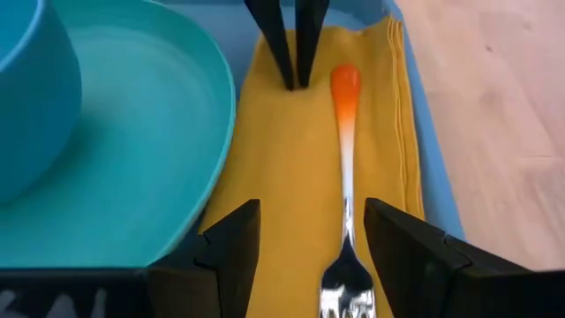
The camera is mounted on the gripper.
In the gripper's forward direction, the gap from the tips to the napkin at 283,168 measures 6.2 cm.
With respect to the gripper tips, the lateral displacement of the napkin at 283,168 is 1.1 cm left.
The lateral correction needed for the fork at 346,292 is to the right.
